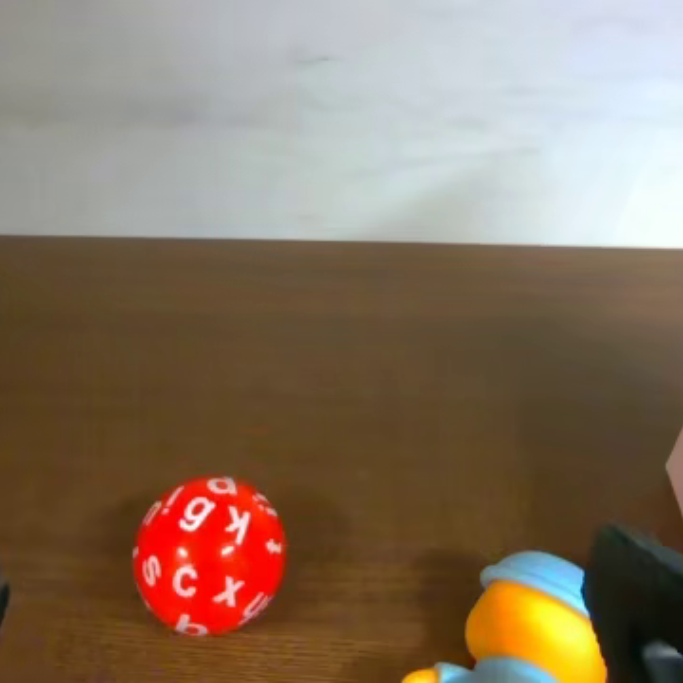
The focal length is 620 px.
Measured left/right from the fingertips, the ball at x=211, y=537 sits 3 cm to the left.
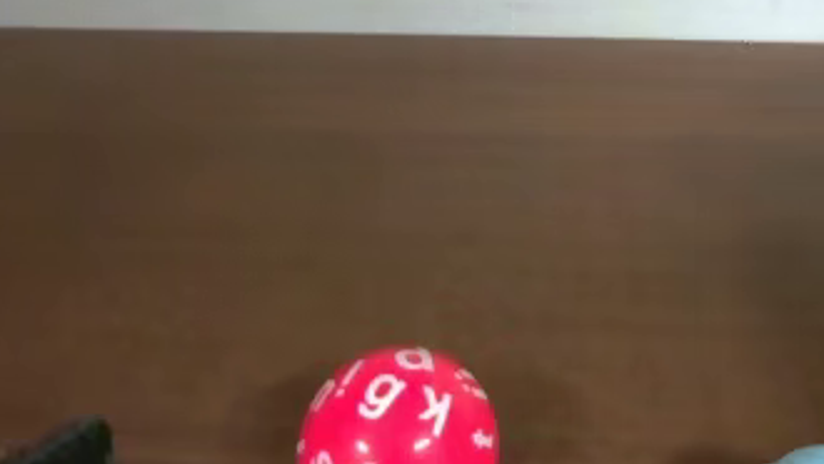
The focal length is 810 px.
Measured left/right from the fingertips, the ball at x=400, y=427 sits 3 cm to the left.
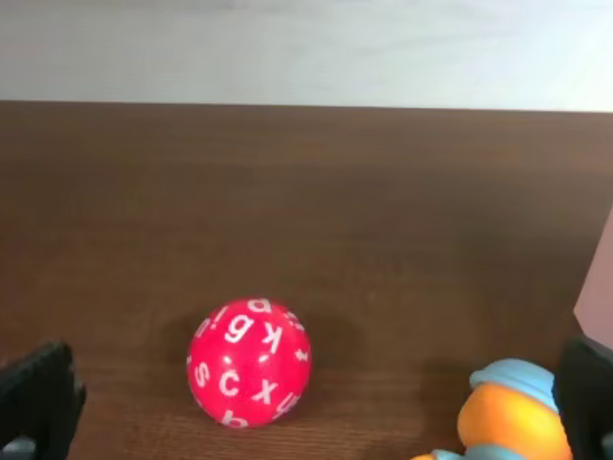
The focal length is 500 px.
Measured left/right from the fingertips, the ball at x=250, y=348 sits 3 cm to the left.
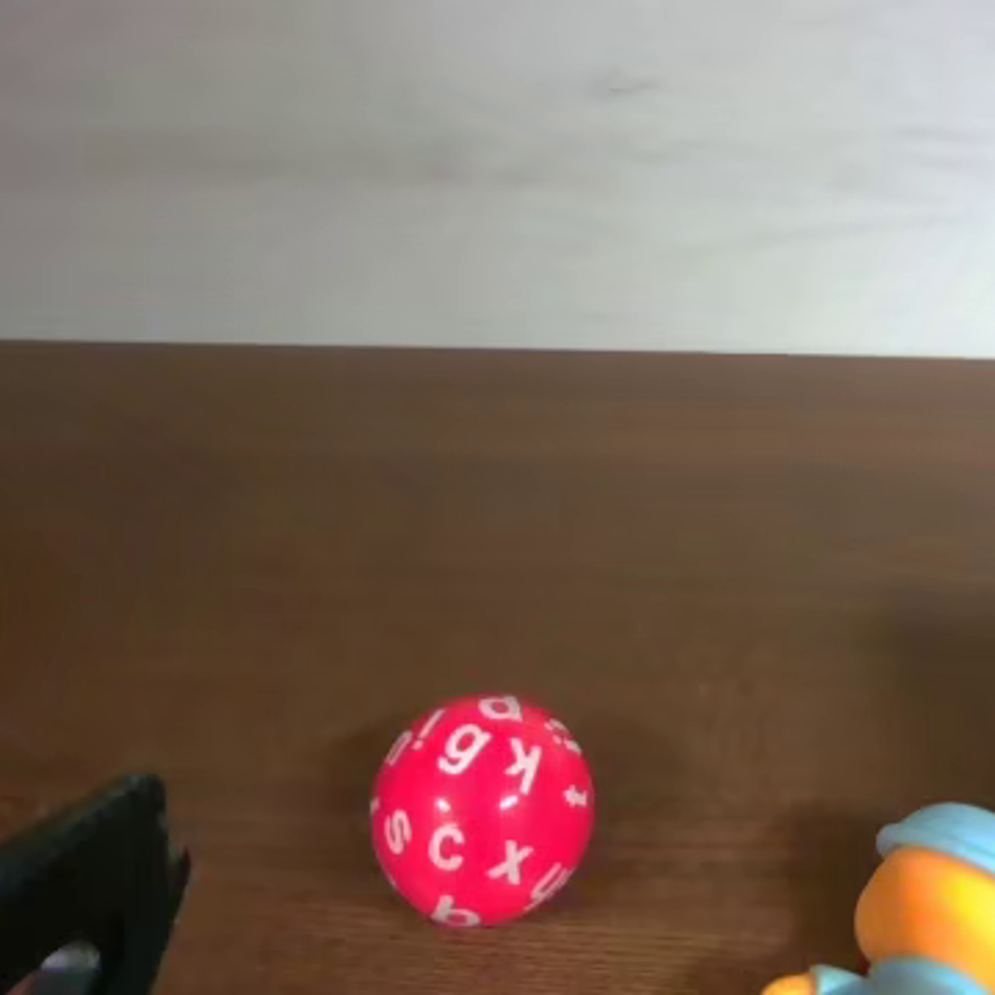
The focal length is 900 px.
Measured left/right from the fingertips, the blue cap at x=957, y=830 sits 9 cm to the right.
